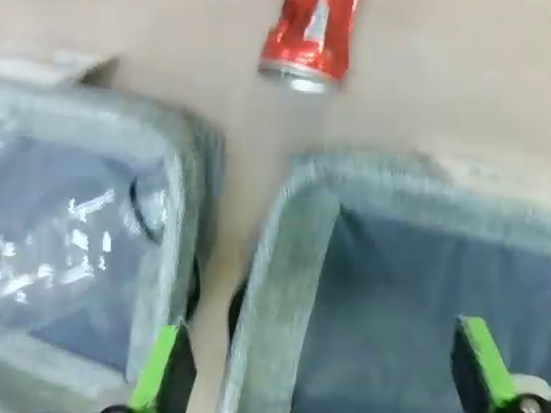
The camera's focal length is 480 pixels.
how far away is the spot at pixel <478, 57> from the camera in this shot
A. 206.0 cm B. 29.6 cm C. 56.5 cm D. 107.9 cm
B.
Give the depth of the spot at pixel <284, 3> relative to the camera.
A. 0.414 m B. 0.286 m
B.
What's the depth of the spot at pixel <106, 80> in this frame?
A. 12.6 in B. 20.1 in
A.
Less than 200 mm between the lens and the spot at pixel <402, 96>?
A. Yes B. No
B.
